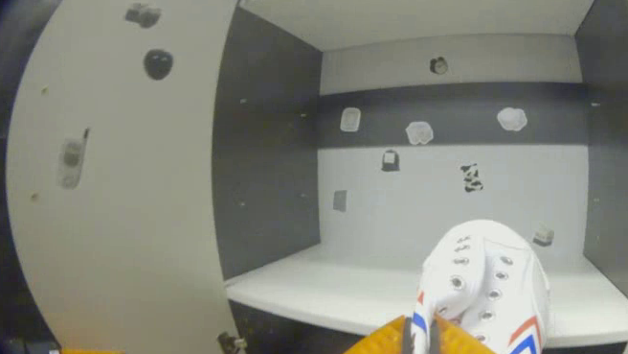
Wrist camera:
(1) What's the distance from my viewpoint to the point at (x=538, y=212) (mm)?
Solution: 385
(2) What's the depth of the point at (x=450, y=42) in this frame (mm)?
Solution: 457
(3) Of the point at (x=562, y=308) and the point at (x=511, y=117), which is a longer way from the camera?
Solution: point at (x=511, y=117)
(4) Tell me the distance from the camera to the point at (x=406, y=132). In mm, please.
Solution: 501
